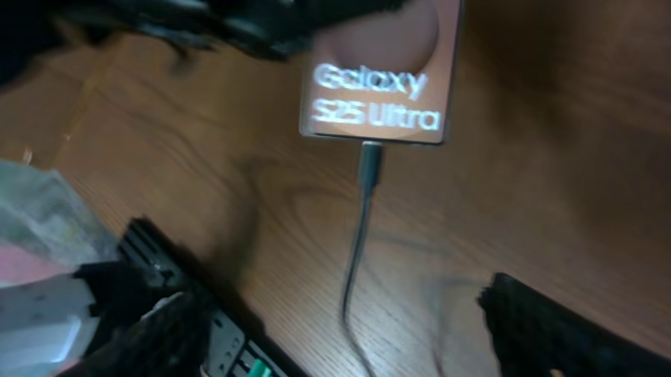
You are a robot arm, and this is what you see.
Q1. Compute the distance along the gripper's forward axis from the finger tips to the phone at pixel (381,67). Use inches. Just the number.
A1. 5

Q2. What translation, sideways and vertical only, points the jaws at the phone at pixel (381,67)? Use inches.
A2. 1 to the right, 2 up

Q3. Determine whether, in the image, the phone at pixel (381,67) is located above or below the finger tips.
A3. above

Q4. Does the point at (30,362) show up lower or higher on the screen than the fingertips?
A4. lower

